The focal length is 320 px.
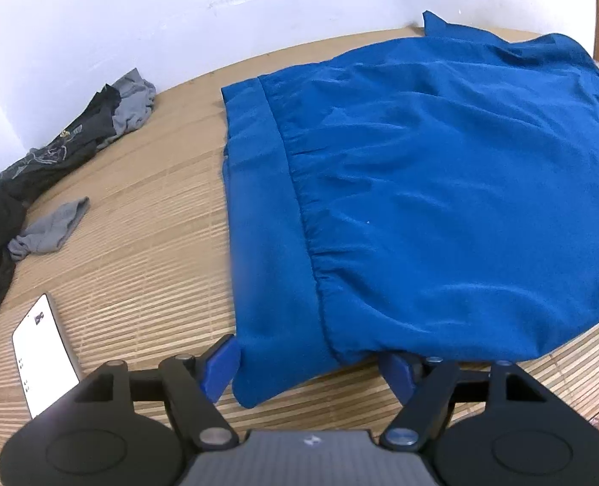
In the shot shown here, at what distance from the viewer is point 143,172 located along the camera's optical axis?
39.2 centimetres

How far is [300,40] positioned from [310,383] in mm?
749

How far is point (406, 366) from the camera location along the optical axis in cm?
9.4

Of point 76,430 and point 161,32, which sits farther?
point 161,32

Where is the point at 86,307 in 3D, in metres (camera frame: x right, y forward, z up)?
(-0.201, 0.248, -0.058)

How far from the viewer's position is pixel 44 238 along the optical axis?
34.6 cm

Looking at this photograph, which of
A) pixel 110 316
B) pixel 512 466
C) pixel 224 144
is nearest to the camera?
pixel 512 466

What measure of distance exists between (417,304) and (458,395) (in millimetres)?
68

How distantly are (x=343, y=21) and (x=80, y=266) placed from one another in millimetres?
735

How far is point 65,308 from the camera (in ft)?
0.838

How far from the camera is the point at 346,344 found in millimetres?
131

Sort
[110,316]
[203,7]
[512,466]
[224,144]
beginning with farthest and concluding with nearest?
1. [203,7]
2. [224,144]
3. [110,316]
4. [512,466]

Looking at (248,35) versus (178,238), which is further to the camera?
(248,35)

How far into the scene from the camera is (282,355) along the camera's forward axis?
14.0 cm

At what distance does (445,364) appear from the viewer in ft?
0.280

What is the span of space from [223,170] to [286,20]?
0.535 m

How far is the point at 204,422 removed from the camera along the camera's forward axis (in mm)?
60

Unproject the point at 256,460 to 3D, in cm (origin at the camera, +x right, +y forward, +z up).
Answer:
(-0.8, 4.9, -4.0)

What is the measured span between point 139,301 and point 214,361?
165 millimetres

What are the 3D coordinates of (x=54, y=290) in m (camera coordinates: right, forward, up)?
(-0.278, 0.279, -0.049)

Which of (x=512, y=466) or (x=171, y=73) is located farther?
(x=171, y=73)

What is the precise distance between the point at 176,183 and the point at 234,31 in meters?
0.506

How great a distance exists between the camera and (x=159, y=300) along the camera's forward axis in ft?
0.755
